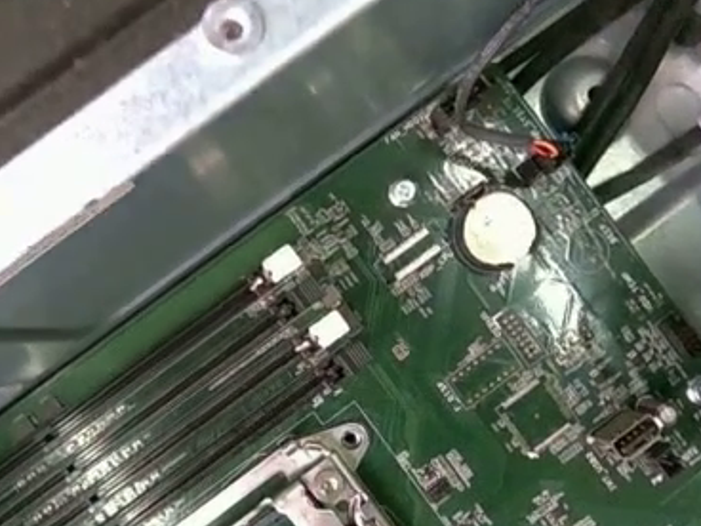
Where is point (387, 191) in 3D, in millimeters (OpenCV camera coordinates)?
(10, -20, 214)

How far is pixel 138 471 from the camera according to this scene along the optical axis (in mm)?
198

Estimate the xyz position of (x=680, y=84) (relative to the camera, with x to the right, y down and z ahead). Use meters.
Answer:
(0.101, -0.054, 0.245)

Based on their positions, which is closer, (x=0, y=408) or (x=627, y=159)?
(x=0, y=408)

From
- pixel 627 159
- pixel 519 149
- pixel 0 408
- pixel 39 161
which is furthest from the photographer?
pixel 627 159

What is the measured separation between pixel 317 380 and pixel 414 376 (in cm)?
2.8

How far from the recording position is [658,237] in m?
0.236

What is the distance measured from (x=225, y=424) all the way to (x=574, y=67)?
149 mm

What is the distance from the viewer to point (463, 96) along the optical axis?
19.2 cm

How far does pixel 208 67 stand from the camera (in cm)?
6.2

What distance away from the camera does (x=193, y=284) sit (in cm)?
20.4

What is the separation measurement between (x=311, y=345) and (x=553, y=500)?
0.081 meters

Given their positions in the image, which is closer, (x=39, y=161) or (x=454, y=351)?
(x=39, y=161)

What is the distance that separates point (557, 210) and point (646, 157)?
0.139 ft

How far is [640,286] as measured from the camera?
22.0 centimetres

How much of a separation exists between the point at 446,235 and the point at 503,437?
58 millimetres

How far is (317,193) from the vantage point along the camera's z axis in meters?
0.211

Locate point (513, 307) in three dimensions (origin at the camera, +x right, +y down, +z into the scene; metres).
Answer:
(0.045, 0.013, 0.215)

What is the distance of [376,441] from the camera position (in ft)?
0.681

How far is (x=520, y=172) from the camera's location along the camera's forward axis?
0.713ft

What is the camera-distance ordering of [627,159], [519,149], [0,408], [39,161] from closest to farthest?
[39,161] < [0,408] < [519,149] < [627,159]

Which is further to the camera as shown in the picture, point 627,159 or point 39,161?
point 627,159

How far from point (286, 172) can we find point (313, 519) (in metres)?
0.091
